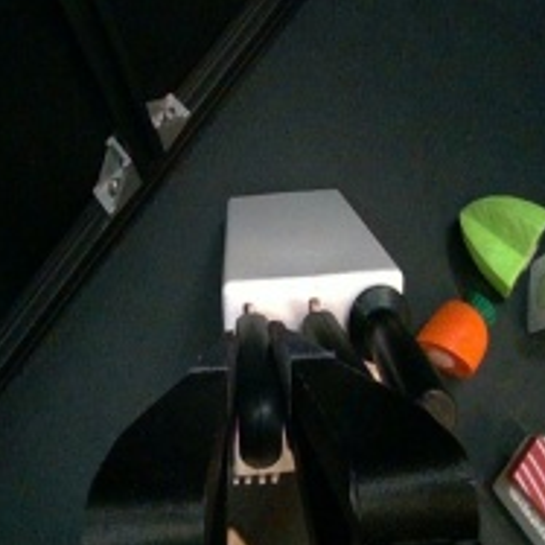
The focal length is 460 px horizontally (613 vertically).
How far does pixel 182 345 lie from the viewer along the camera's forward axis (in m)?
0.315

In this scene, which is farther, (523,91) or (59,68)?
(523,91)

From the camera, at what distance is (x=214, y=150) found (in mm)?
343

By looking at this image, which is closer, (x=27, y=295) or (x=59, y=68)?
(x=59, y=68)

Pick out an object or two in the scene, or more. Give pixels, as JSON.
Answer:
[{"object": "cleaver", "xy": [252, 391]}, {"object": "knife block", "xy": [307, 252]}]

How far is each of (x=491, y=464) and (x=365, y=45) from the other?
0.243m

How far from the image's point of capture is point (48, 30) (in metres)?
0.219

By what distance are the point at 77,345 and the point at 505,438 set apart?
0.294 metres

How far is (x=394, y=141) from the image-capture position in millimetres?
344

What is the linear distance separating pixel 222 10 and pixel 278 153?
0.288ft

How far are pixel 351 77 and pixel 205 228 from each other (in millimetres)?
142

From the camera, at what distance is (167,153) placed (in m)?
0.337

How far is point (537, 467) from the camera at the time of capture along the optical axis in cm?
26.8

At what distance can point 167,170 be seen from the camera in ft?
1.111

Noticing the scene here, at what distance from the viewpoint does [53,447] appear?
30.2 centimetres

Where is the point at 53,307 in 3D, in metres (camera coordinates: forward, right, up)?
(0.311, -0.153, -0.018)

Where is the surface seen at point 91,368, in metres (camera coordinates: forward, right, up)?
(0.312, -0.126, -0.051)
